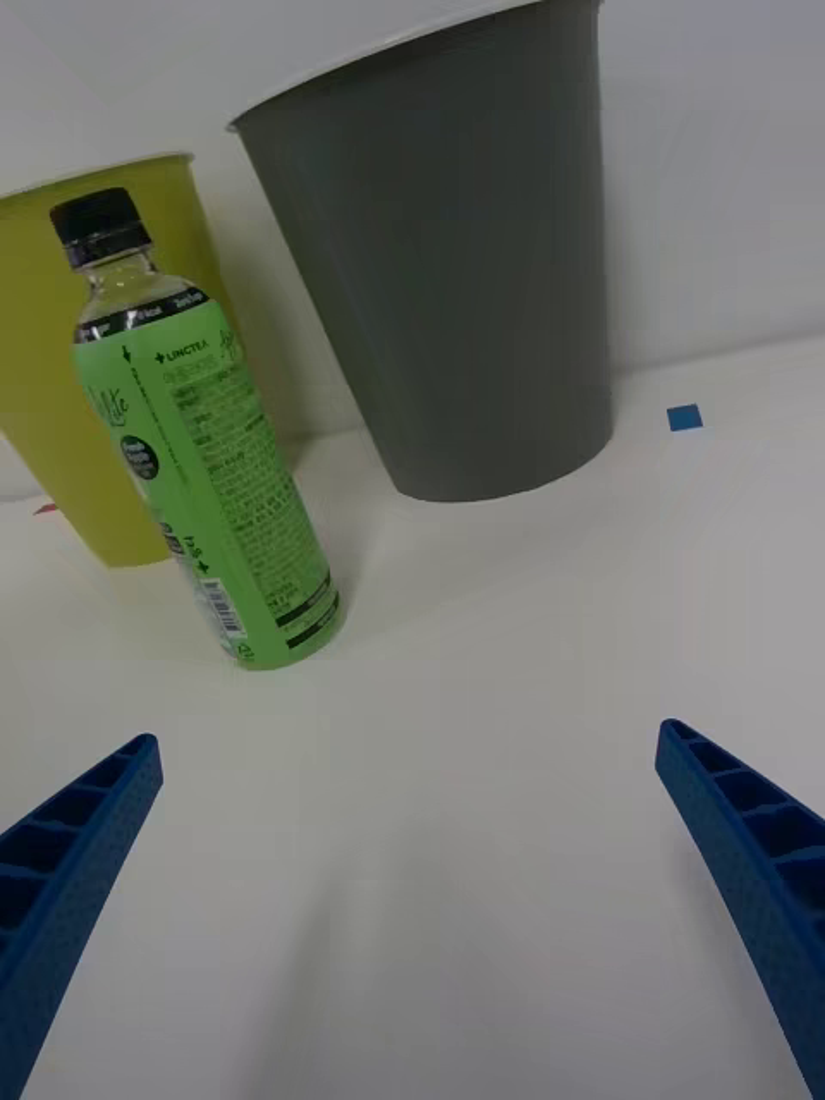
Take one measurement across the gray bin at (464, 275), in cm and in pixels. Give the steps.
Real span: about 23.8 cm
Edge pixels: (401, 32), (590, 460)
Span in the image = sqrt((590 - 401)^2 + (460 - 32)^2) = 468 px
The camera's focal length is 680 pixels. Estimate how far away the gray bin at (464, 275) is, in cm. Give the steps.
Distance = focal length * real span / span in the image = 680 * 23.8 / 468 = 34.6 cm
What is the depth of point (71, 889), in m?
0.106
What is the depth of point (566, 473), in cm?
40.7
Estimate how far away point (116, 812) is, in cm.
12.5
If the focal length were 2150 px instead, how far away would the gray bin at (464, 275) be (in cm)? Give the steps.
Distance = focal length * real span / span in the image = 2150 * 23.8 / 468 = 109.3 cm
